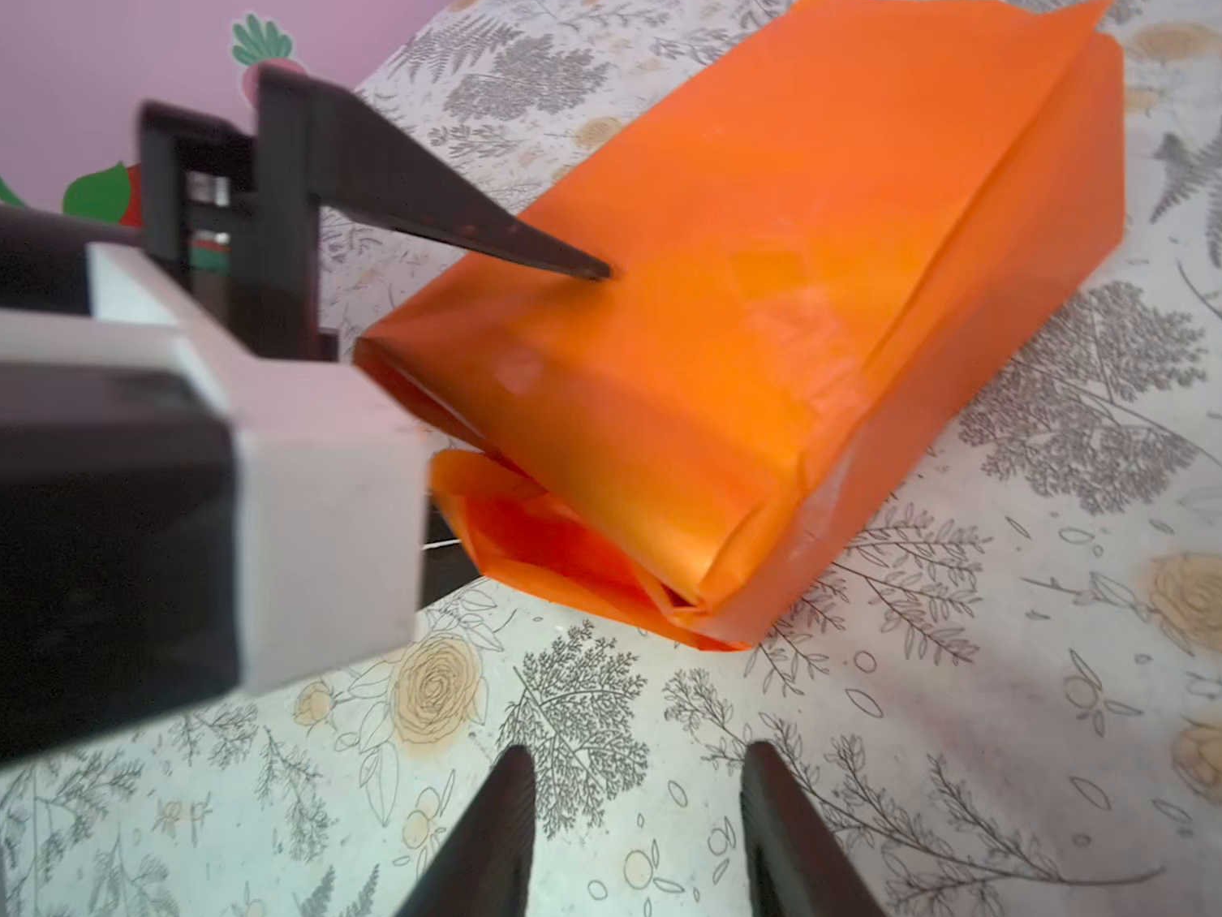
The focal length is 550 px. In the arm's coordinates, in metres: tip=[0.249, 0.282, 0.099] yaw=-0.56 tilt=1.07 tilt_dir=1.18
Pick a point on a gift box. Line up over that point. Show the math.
Gift box: at (855, 208)
Spot straight below the gripper: (725, 811)
Gap right in the image ~ 0.062 m
Gap up in the image ~ 0.130 m
Image right, in the arm's axes = (cos(yaw), sin(yaw)) = (cos(-0.56), sin(-0.56)) = (0.847, -0.531)
Image up, in the arm's axes = (-sin(yaw), cos(yaw)) = (0.531, 0.847)
Move = gap right * image right + gap up * image up = 0.062 * (0.847, -0.531) + 0.130 * (0.531, 0.847) = (0.122, 0.077) m
New position = tip + move = (0.249, 0.282) + (0.122, 0.077) = (0.371, 0.359) m
Length of the move = sqrt(0.122**2 + 0.077**2) = 0.144 m
Lined up already (within 0.02 m)? 0.144 >= 0.02, so no
